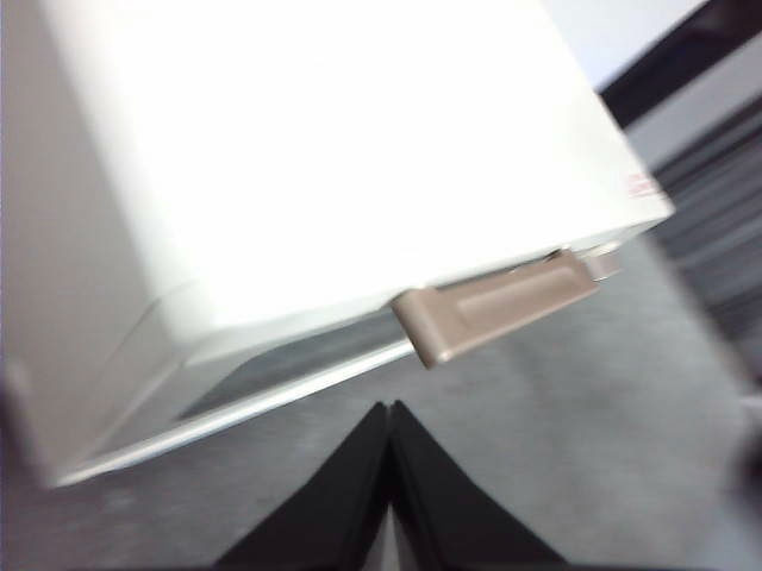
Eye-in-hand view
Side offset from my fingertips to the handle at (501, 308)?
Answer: Approximately 0.043 m to the right.
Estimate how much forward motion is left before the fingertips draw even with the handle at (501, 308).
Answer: 0.091 m ahead.
